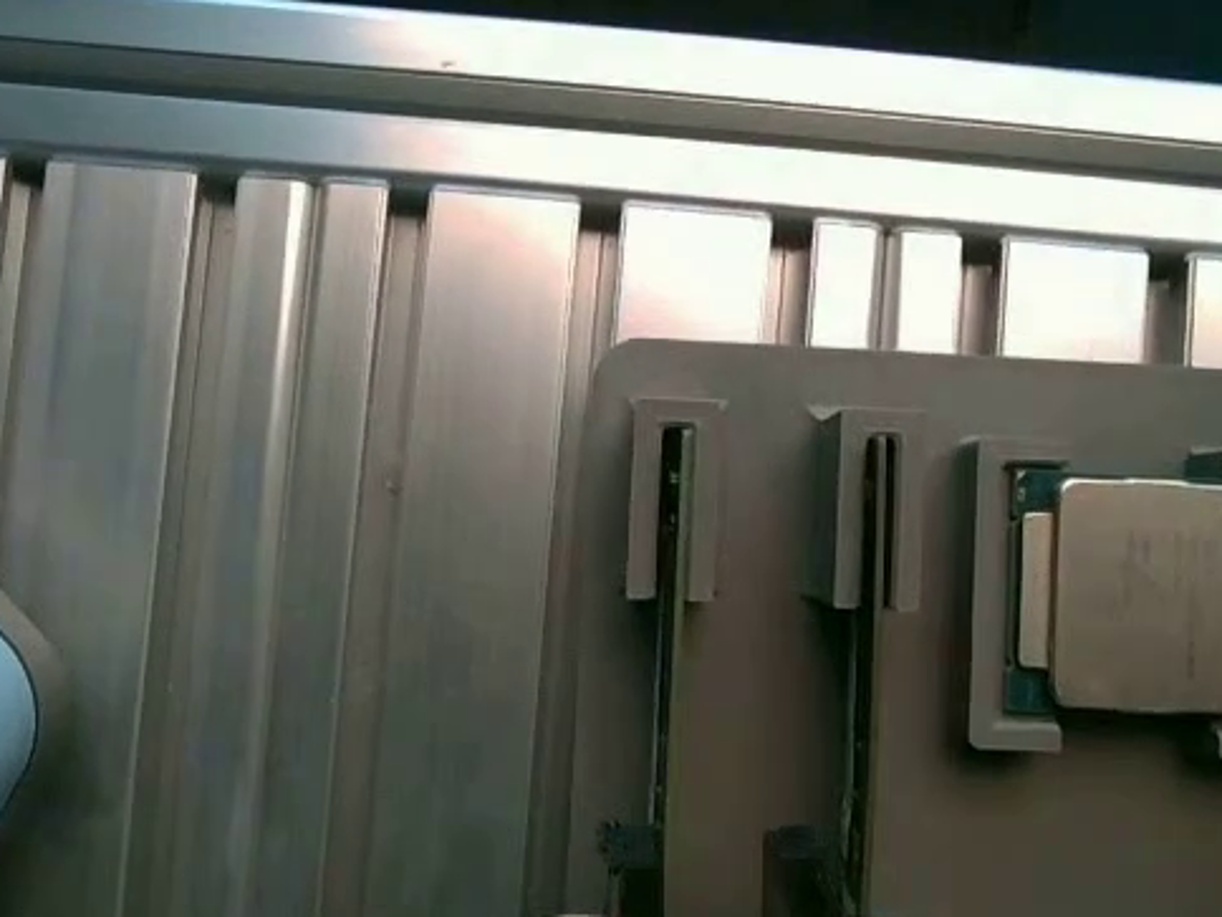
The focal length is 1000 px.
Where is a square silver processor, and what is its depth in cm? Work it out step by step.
Position in the image: (1155, 554)
Edges: (1150, 710), (1157, 480)
Size in the image = √((1157 − 1150)² + (710 − 480)²) = 230 px
Actual size ≈ 4.2 cm
Distance = focal length × actual size / size in the image = 1000 × 4.2 / 230 = 18.3 cm
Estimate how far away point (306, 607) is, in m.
0.20
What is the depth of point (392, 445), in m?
0.21
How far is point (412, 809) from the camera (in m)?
0.20
